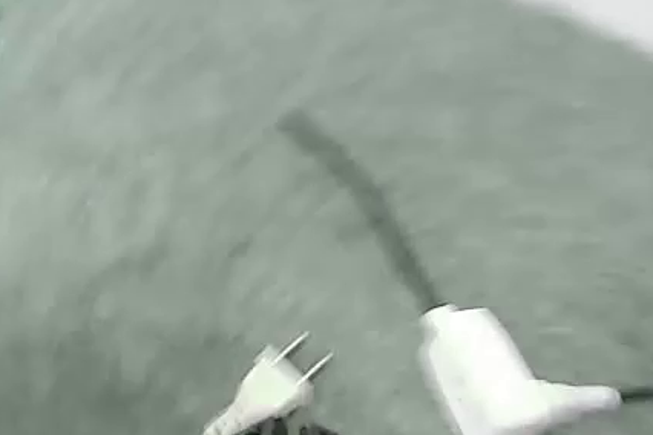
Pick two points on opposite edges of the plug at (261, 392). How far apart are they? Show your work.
Actual size ≈ 2.1 cm
Endpoints: (242, 379), (289, 413)
Size in pixels = √((289 − 242)² + (413 − 379)²) = 58 px
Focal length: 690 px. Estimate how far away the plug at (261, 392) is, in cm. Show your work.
Depth = focal length × actual size ÷ size in pixels = 690 × 2.1 ÷ 58 = 25.0 cm
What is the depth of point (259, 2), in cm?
37.0
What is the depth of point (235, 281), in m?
0.270
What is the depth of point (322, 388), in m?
0.250
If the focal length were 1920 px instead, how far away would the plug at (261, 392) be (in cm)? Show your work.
Depth = focal length × actual size ÷ size in pixels = 1920 × 2.1 ÷ 58 = 69.5 cm
